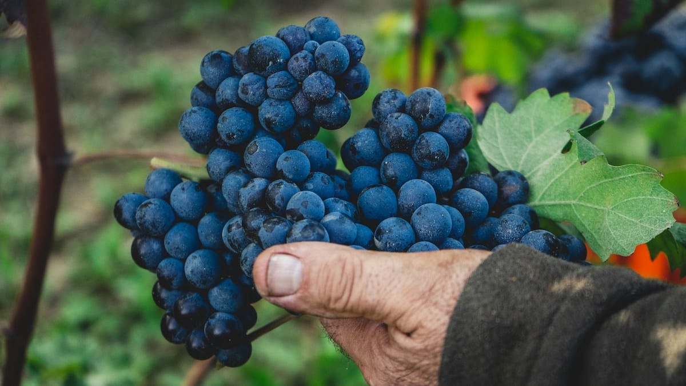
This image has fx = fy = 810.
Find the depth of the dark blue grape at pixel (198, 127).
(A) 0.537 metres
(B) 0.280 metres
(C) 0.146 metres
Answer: (B) 0.280 metres
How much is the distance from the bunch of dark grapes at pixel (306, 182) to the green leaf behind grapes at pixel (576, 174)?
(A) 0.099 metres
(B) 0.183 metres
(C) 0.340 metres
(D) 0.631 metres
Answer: (A) 0.099 metres
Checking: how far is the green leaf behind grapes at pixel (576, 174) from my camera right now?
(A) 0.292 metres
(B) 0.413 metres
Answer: (A) 0.292 metres
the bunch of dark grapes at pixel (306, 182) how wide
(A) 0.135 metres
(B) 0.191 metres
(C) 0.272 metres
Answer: (A) 0.135 metres
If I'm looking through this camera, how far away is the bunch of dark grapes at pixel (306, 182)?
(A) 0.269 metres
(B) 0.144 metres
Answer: (A) 0.269 metres
